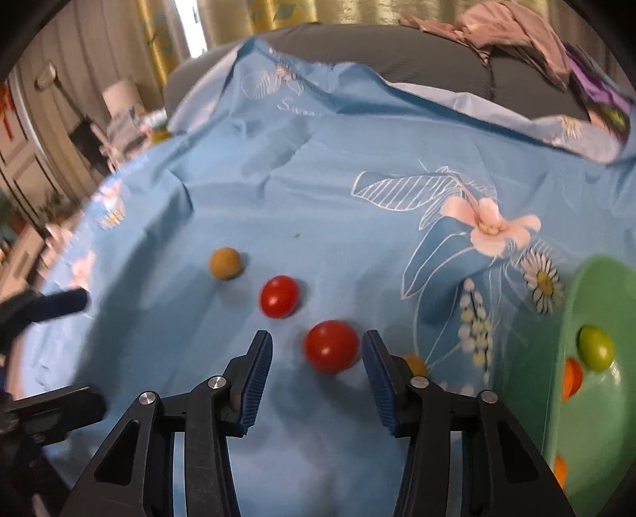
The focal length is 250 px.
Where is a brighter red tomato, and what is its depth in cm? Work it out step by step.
Location: (332, 341)
Endpoints: (306, 357), (357, 336)
Span in the image = √((357 - 306)² + (357 - 336)²) = 55 px
Physical span ≈ 3.1 cm
Distance from the camera = focal length × physical span / span in the image = 250 × 3.1 / 55 = 14.1 cm
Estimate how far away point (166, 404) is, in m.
0.065
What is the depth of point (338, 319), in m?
0.162
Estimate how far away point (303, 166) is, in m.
0.239
